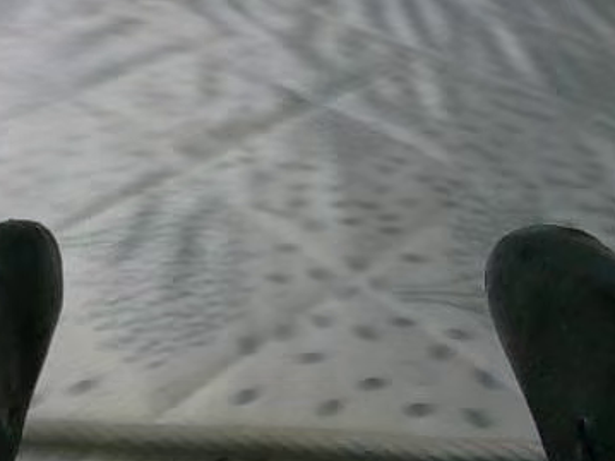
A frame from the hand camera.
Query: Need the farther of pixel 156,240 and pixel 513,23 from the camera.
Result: Pixel 513,23
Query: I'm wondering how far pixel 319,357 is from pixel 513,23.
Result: Approximately 33.3 cm
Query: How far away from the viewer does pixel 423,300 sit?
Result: Approximately 26.8 cm
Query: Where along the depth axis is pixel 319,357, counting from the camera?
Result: Approximately 24.2 cm
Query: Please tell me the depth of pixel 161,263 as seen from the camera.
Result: Approximately 27.1 cm
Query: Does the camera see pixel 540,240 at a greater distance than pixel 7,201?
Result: No
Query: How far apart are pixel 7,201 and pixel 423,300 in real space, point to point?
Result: Approximately 18.0 cm
